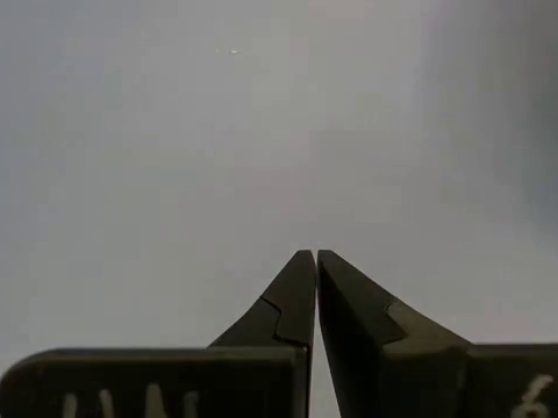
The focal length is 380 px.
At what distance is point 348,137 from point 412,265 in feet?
0.305

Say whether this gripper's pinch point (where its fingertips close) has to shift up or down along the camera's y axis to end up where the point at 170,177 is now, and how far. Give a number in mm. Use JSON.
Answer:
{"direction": "up", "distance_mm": 37}

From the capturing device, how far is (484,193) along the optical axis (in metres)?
0.253

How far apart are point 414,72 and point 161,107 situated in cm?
18.8

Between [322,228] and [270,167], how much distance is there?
50mm

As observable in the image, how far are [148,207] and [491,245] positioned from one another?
21.2cm

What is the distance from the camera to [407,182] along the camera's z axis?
0.248 meters

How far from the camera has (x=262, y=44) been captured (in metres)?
0.277

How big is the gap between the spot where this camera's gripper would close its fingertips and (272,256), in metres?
0.109

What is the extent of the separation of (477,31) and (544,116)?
0.091 meters

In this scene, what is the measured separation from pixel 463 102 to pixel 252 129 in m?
0.162

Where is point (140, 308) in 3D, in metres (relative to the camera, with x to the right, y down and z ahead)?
(-0.071, 0.051, 0.197)

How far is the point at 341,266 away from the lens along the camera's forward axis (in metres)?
0.094

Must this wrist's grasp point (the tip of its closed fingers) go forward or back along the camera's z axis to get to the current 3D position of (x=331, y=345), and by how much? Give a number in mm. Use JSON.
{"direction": "back", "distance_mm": 18}

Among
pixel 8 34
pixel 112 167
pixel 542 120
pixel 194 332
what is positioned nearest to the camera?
pixel 194 332

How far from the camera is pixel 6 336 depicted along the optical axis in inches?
7.26

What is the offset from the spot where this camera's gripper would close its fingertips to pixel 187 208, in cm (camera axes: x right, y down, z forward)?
(-6.5, -1.8, 11.2)

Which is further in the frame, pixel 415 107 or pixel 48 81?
pixel 415 107

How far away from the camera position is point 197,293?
204mm

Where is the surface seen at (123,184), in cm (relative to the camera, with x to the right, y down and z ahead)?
(-9.0, -1.4, 22.2)

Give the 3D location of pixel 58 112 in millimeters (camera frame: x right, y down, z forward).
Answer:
(-135, -59, 234)

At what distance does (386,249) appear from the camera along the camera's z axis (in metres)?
0.228

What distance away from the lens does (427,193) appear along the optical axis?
247mm

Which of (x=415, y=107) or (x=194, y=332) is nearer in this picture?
(x=194, y=332)

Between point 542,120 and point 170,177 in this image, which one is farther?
point 542,120

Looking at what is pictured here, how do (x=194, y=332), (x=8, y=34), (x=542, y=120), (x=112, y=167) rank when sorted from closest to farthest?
(x=194, y=332) < (x=112, y=167) < (x=8, y=34) < (x=542, y=120)

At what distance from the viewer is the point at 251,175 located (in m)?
0.235
